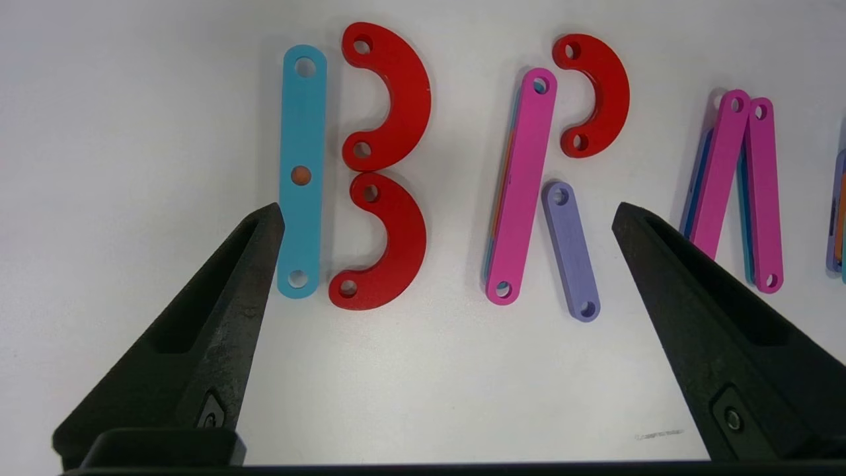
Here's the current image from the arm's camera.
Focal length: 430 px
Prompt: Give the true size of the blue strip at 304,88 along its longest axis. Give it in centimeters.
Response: 12.0 cm

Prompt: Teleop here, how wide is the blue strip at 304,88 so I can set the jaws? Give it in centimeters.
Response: 2.0 cm

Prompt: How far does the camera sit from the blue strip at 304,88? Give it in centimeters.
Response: 19.9 cm

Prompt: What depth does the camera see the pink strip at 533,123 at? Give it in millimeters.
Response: 231 mm

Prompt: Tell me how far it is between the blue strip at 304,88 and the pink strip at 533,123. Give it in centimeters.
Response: 12.0 cm

